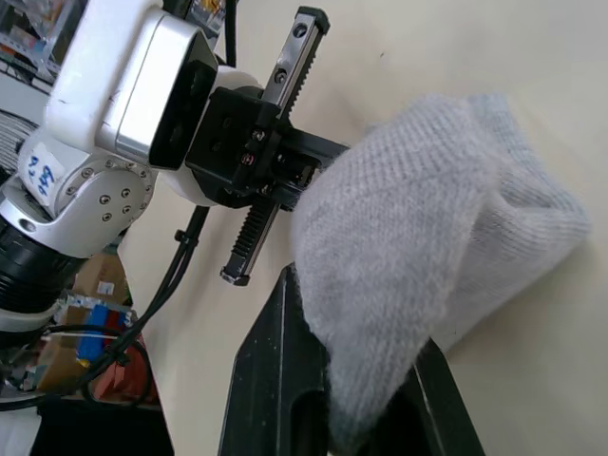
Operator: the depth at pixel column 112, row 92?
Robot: 9.3 cm.
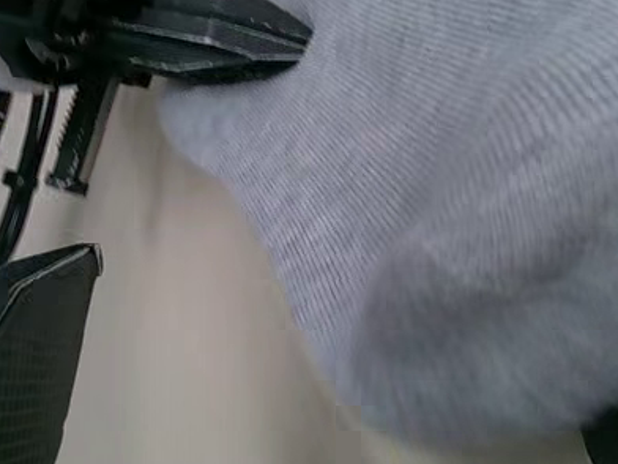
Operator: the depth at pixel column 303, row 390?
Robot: 14.4 cm.
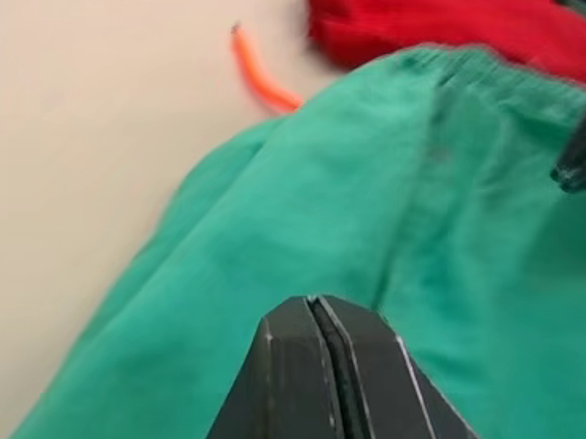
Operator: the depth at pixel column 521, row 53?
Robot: 33.1 cm.
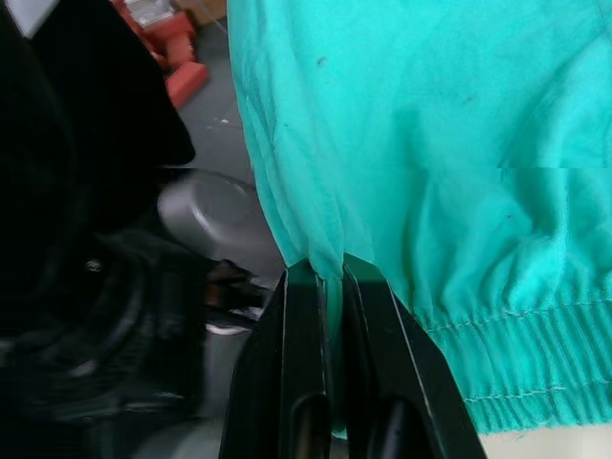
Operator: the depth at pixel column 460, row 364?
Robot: 10.2 cm.
